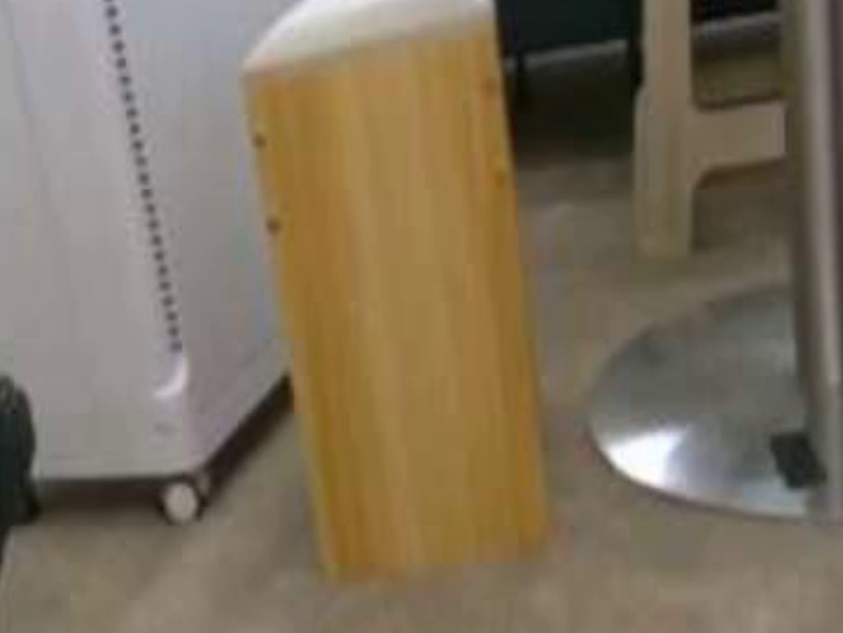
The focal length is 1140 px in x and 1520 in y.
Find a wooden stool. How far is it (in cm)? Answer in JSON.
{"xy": [379, 120], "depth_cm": 100.2}
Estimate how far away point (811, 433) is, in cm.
112.0
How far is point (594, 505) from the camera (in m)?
1.134
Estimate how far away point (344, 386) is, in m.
1.072
